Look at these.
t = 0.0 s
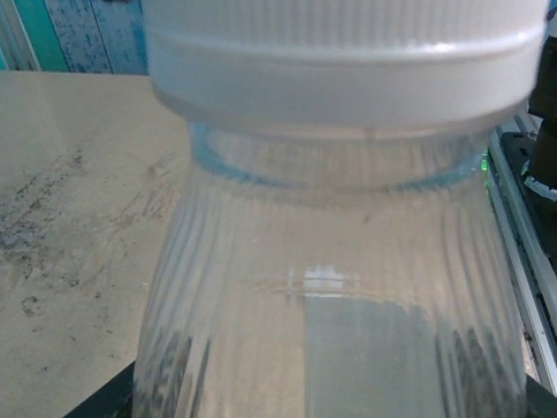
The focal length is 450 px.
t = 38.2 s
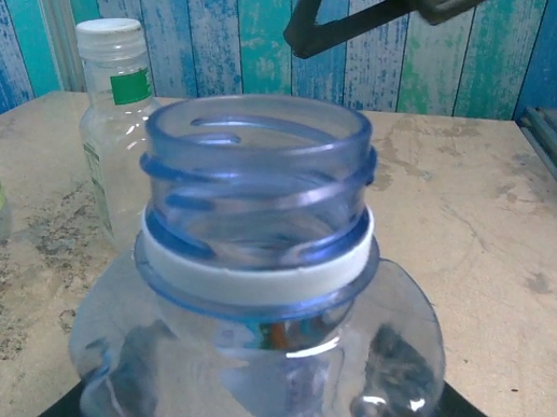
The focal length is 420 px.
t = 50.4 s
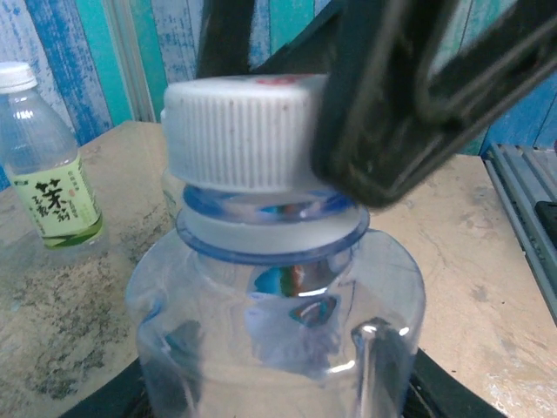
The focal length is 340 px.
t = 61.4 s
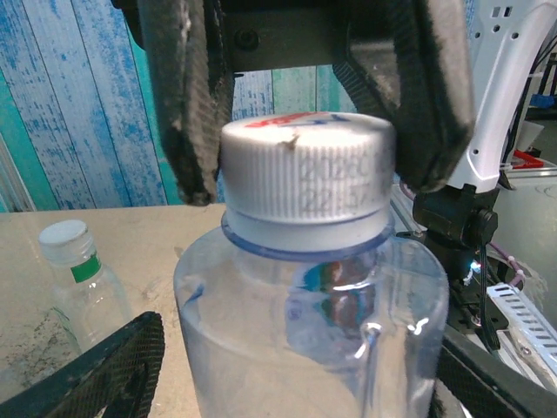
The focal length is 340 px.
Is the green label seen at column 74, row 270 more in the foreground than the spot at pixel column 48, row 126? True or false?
true
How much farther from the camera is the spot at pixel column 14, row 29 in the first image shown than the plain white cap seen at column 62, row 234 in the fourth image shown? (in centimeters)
45.4 cm
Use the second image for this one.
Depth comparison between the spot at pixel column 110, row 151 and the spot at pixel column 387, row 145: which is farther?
the spot at pixel column 387, row 145
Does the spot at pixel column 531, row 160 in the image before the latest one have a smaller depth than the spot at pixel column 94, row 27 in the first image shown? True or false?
true
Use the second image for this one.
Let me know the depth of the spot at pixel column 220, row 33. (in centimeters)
64.1 cm
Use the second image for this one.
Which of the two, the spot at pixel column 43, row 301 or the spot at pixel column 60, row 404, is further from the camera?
the spot at pixel column 43, row 301
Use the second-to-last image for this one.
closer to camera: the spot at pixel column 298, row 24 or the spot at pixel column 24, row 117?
the spot at pixel column 24, row 117
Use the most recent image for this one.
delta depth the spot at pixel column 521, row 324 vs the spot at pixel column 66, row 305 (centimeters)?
8.1 cm
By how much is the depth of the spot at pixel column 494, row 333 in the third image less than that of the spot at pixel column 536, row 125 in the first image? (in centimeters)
21.5 cm
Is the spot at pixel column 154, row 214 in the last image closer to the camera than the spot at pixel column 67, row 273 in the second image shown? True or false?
false
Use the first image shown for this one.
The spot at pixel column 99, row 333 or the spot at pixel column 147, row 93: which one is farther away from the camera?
the spot at pixel column 147, row 93
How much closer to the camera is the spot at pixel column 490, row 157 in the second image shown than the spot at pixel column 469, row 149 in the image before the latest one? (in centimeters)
17.5 cm
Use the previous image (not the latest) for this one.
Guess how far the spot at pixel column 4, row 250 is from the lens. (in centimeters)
39.3 cm
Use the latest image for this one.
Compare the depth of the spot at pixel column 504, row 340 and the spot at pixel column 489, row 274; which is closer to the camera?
the spot at pixel column 504, row 340
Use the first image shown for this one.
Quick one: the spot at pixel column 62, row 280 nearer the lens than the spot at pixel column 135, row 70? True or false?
true
